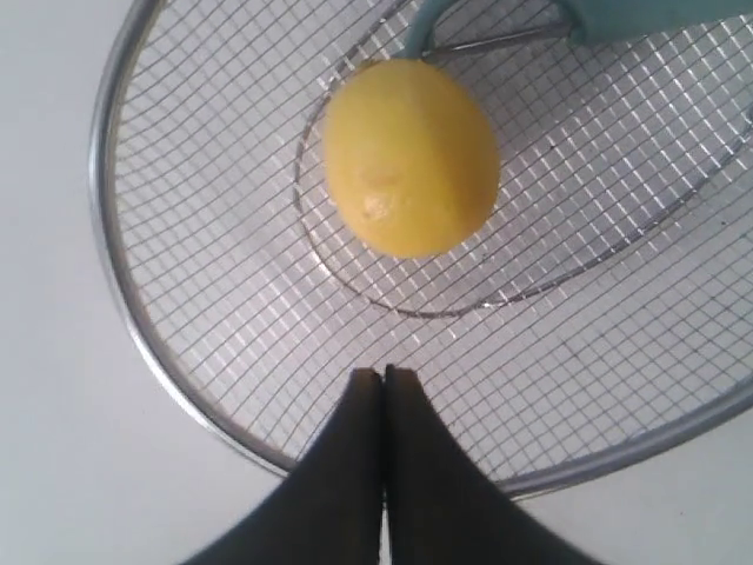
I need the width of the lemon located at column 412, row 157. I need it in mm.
53 mm.
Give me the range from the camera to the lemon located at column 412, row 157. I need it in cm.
16.3 cm.
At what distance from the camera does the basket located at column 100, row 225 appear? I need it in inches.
6.4 in.
